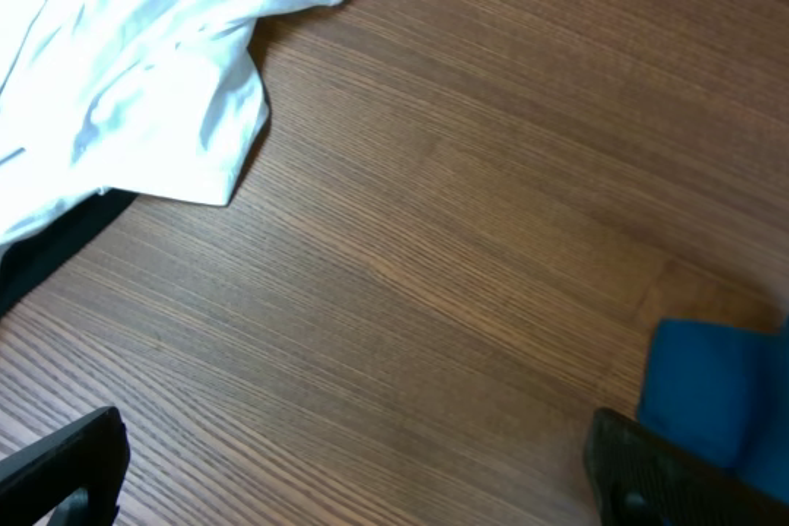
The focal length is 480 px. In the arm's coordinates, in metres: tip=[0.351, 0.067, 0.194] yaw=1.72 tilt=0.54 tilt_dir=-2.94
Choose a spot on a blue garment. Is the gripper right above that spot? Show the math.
Blue garment: at (734, 389)
Where the gripper would land: (366, 344)
Error right in the picture ≈ 0.225 m
Error up in the picture ≈ -0.024 m
Picture right, in the arm's axes = (cos(yaw), sin(yaw)) = (cos(1.72), sin(1.72)) = (-0.149, 0.989)
Picture up, in the arm's axes = (-sin(yaw), cos(yaw)) = (-0.989, -0.149)
Move = error right * picture right + error up * picture up = 0.225 * (-0.149, 0.989) + (-0.024) * (-0.989, -0.149) = (-0.010, 0.226) m
New position = tip + move = (0.351, 0.067) + (-0.010, 0.226) = (0.341, 0.293) m
Length of the move = sqrt((-0.010)^2 + 0.226^2) = 0.226 m
Lined up (within 0.02 m)? 0.226 >= 0.02, so no
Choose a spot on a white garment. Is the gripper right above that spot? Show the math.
White garment: at (75, 97)
Where the gripper would land: (366, 344)
Error right in the picture ≈ -0.170 m
Error up in the picture ≈ 0.143 m
Picture right, in the arm's axes = (cos(yaw), sin(yaw)) = (cos(1.72), sin(1.72)) = (-0.149, 0.989)
Picture up, in the arm's axes = (-sin(yaw), cos(yaw)) = (-0.989, -0.149)
Move = error right * picture right + error up * picture up = -0.170 * (-0.149, 0.989) + 0.143 * (-0.989, -0.149) = (-0.116, -0.189) m
New position = tip + move = (0.351, 0.067) + (-0.116, -0.189) = (0.235, -0.122) m
Length of the move = sqrt((-0.116)^2 + (-0.189)^2) = 0.222 m
Lined up (within 0.02 m)? 0.222 >= 0.02, so no
